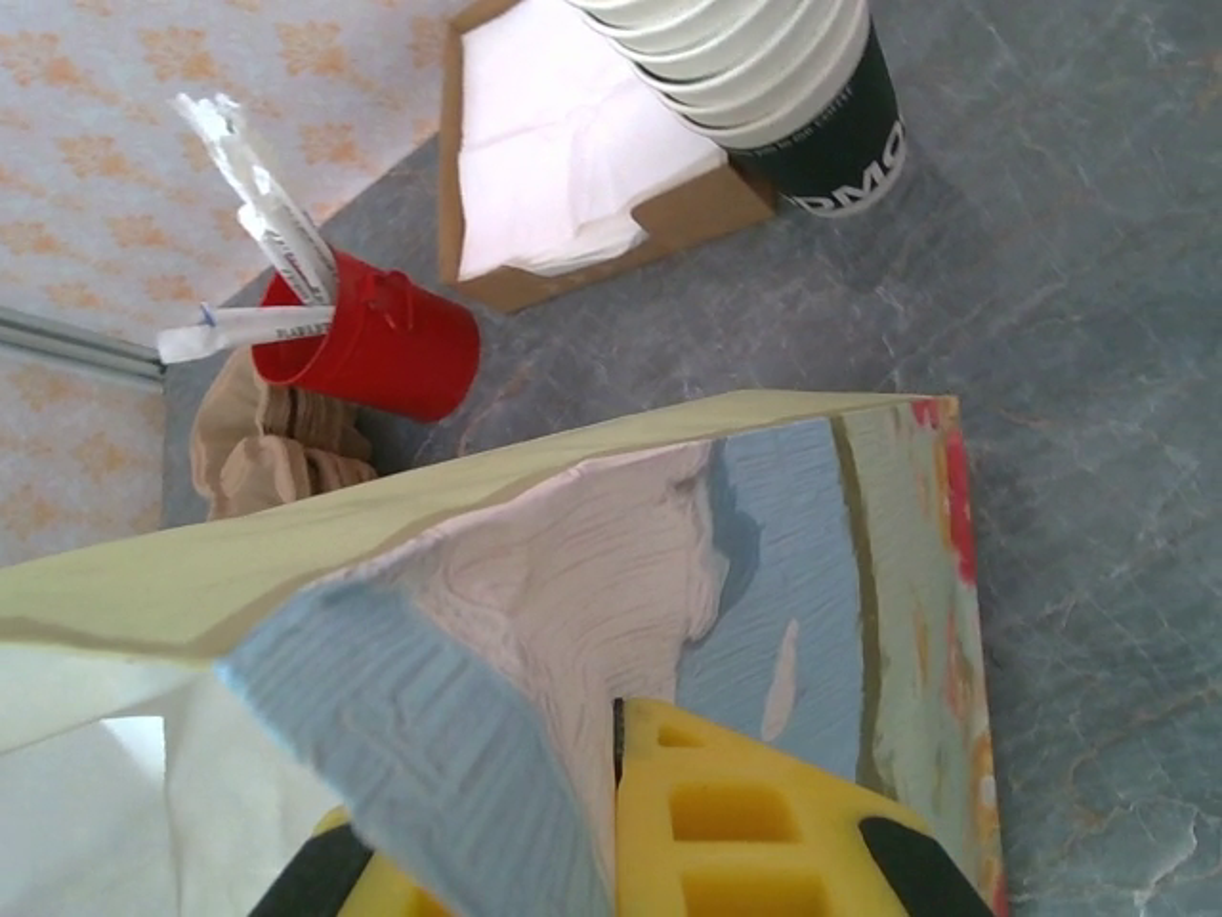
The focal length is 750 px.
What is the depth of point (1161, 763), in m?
0.269
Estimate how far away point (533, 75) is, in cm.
48.2
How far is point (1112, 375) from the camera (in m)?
0.300
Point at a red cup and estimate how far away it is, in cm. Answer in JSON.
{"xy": [396, 352], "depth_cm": 47.3}
